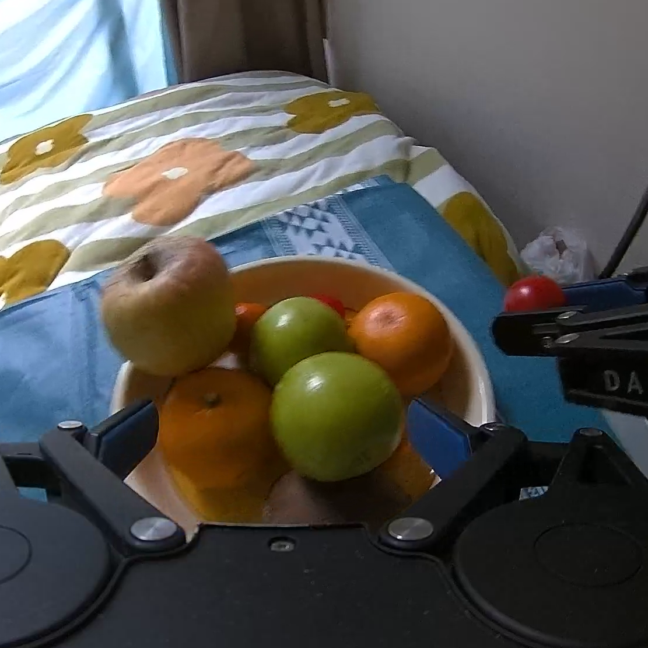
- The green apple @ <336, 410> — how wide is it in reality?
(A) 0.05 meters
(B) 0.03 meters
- A
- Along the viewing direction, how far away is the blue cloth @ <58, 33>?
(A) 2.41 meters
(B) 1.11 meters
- B
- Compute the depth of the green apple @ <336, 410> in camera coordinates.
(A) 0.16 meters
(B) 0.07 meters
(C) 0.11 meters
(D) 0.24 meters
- A
